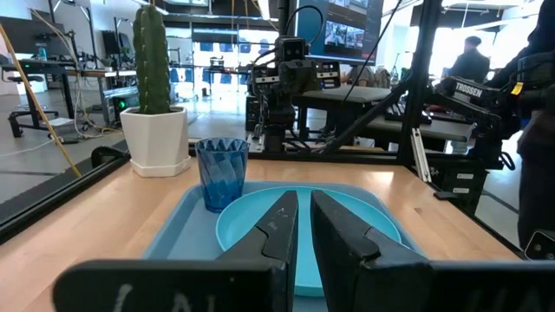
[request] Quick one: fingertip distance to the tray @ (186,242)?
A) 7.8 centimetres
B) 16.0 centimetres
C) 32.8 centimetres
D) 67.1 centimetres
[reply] C
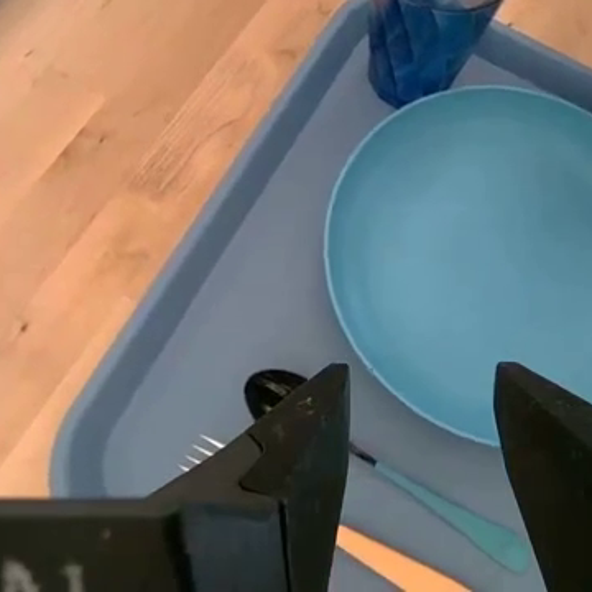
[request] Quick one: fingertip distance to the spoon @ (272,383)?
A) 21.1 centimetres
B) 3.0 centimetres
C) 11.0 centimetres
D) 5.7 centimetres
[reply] A
